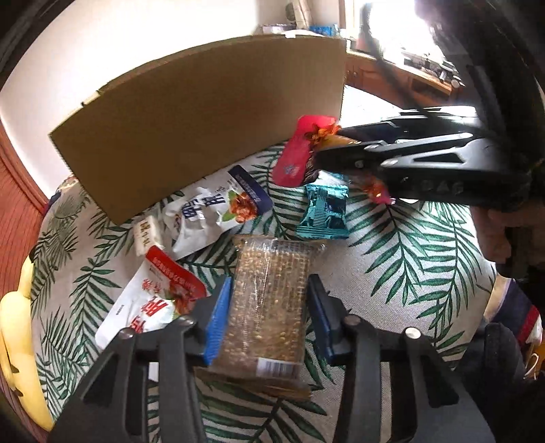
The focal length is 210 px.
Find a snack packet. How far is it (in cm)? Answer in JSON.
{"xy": [228, 199], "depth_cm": 15.5}
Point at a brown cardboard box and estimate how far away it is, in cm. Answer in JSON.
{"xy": [193, 111], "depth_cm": 14.3}
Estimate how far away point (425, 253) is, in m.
0.13
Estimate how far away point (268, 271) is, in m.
0.11
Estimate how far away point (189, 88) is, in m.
0.12
